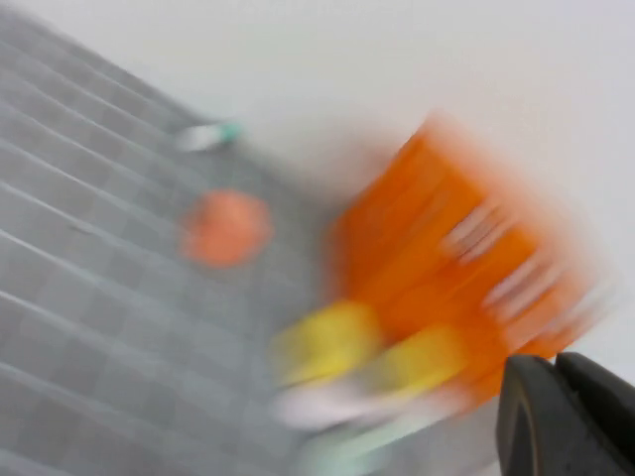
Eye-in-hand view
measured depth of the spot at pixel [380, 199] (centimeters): 54
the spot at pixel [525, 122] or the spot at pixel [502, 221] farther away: spot at pixel [525, 122]
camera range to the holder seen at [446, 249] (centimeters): 46
